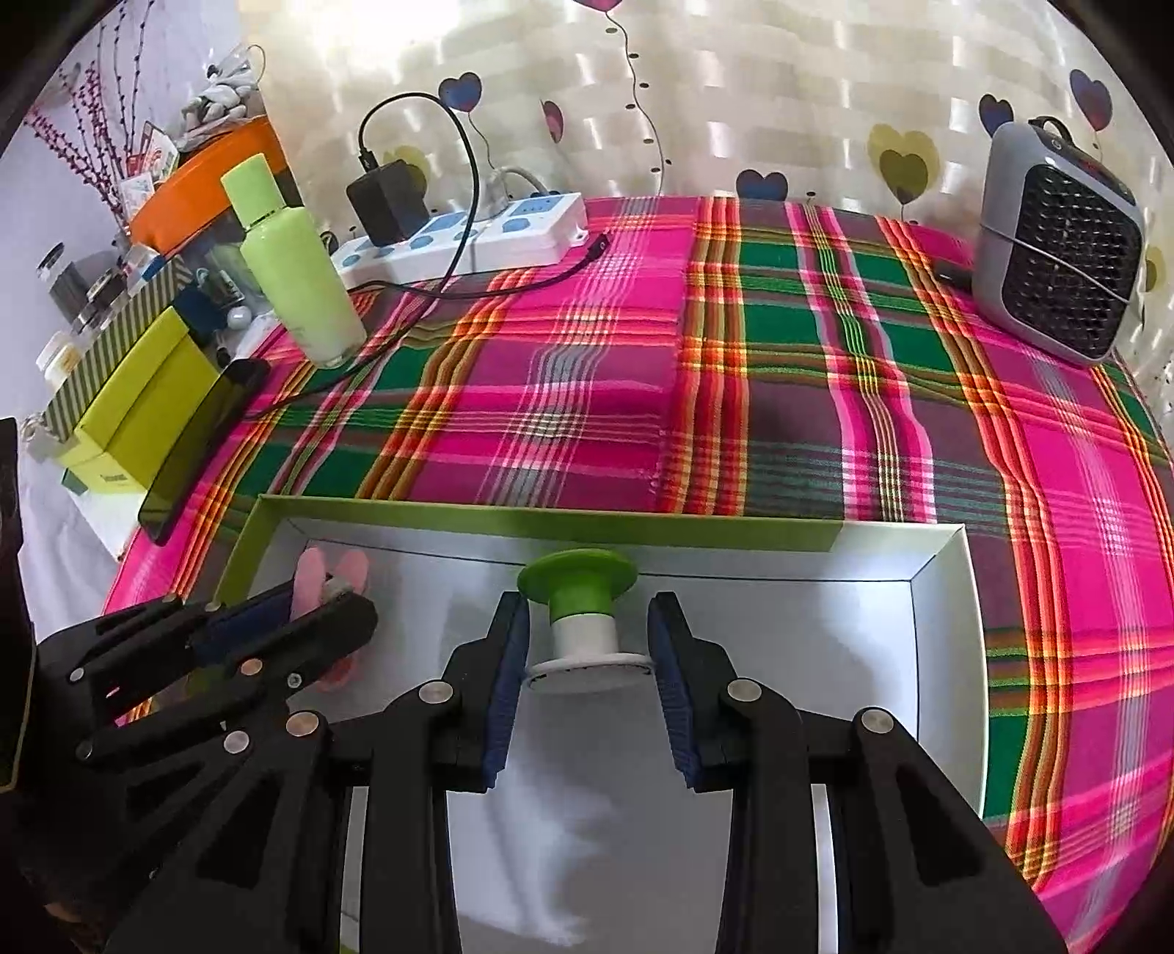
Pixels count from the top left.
Trimming the picture strip by strip from its top, does the green cap at (254, 207) survive longer than the green-capped stopper at (572, 581)? Answer in JSON. -> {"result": "no"}
Moving straight at a fixed speed, which of the green-capped stopper at (572, 581) or the green cap at (254, 207) would take the camera more seconds to touch? Answer in JSON. -> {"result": "the green cap"}
If the robot must leave behind whichever item appears nearer the bottom of the photo, which of the green cap at (254, 207) or the green-capped stopper at (572, 581) does it take? Answer in JSON. -> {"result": "the green cap"}
